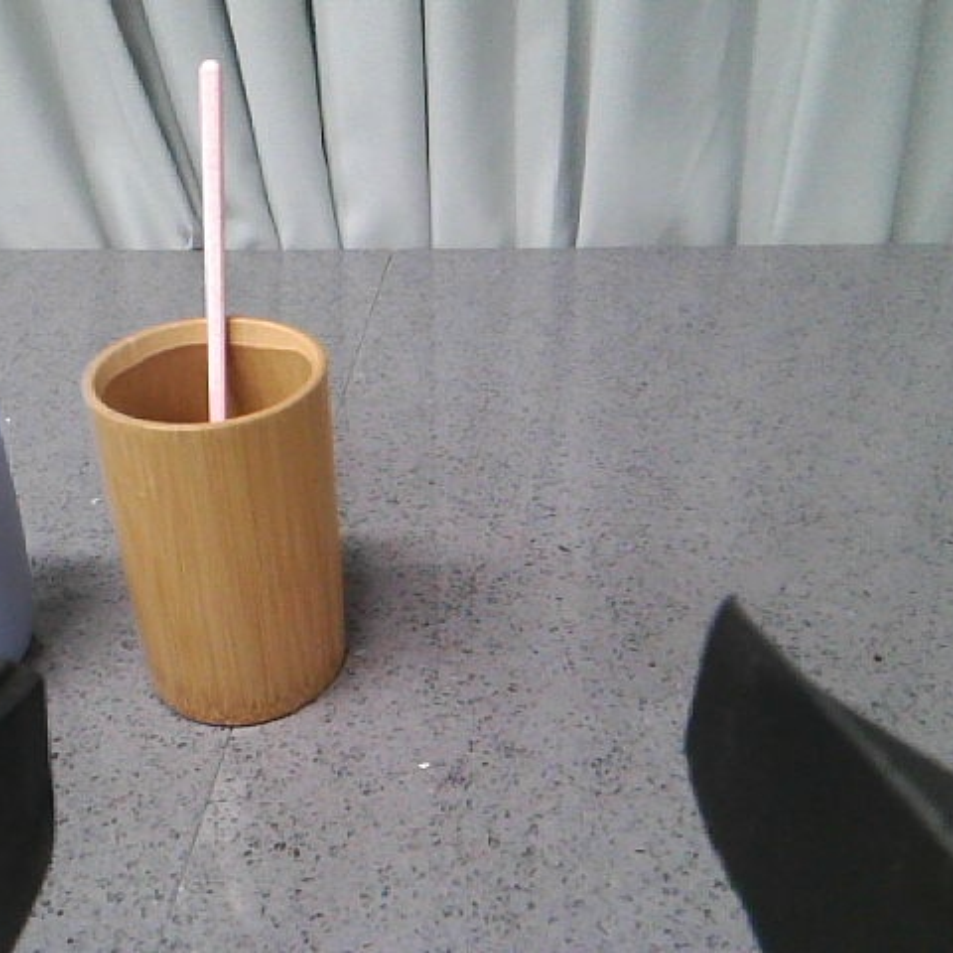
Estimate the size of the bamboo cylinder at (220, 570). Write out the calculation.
Physical size ≈ 14.8 cm
Edges: (201, 321), (232, 723)
Size in the image = √((232 − 201)² + (723 − 321)²) = 403 px
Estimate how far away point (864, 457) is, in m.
0.48
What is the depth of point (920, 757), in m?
0.09
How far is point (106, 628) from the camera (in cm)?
41.3
